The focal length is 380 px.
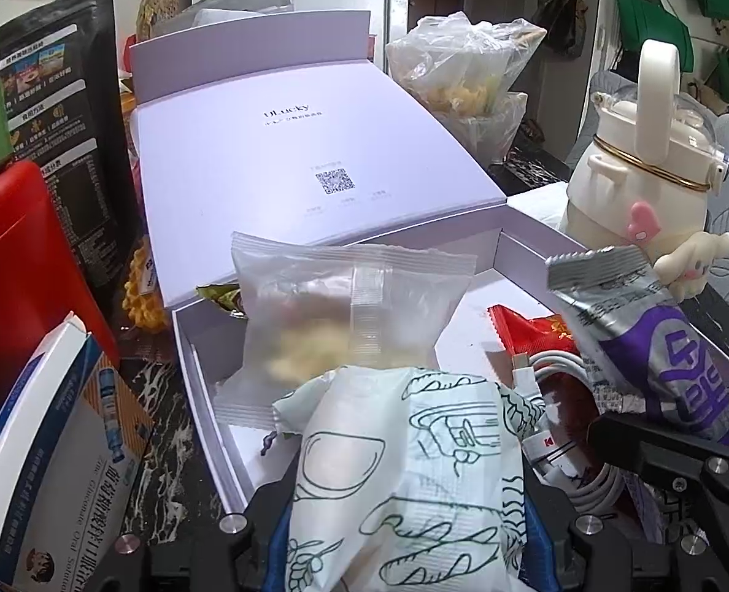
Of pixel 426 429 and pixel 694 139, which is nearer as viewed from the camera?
pixel 426 429

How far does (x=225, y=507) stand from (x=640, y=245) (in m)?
0.222

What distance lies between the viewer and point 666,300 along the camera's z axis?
9.5 cm

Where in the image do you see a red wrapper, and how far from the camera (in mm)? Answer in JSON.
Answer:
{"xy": [532, 330], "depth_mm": 181}

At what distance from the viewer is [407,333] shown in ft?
0.398

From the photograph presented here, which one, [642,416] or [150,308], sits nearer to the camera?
[642,416]

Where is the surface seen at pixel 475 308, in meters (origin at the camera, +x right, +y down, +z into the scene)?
(0.072, 0.008, 0.237)

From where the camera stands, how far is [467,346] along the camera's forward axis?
8.32 inches

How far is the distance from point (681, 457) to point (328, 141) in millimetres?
252

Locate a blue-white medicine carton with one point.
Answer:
[53,459]

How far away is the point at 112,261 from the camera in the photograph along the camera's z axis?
245 mm

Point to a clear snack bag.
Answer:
(342,318)

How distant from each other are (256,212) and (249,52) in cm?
19.3

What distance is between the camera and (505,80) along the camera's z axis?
0.351 m

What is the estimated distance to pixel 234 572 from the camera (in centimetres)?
5.6

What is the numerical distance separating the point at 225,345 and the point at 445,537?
152mm

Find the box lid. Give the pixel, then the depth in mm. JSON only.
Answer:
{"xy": [299, 165], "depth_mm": 223}

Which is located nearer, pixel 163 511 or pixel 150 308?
pixel 163 511

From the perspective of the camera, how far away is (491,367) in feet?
0.649

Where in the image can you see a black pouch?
(65, 91)

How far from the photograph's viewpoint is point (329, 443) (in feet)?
0.270

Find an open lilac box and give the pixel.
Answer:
[213,404]

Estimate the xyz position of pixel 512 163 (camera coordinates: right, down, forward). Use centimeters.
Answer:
(21.2, -20.4, 50.6)
